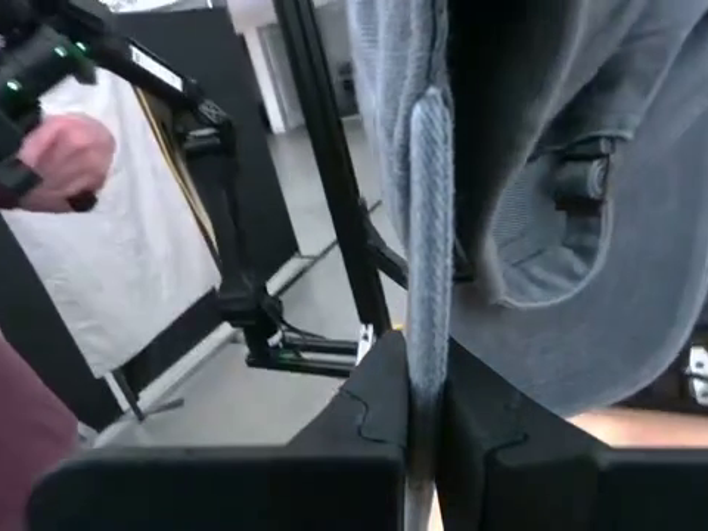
Please estimate how far point 230,264 lies from point 171,207. (Unit: cm) Format: JSON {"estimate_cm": 180.4}
Distance of point 688,230 from the lens? (Unit: cm) Format: JSON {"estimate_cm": 15.9}
Of point 171,207 and point 300,81, which sits deeper in the scene? Format: JSON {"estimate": "point 171,207"}
Give me the range from the camera to point 676,491. (Unit: cm) Format: JSON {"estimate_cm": 3.3}
Find the depth of point 680,151. (Unit: cm) Format: JSON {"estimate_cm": 15.1}
How far is point 230,264 from where the picture was taken? (Unit: cm) Format: JSON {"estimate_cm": 75.6}
What distance is point 400,80 from the camera at? (Unit: cm) Format: JSON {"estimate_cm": 7.9}
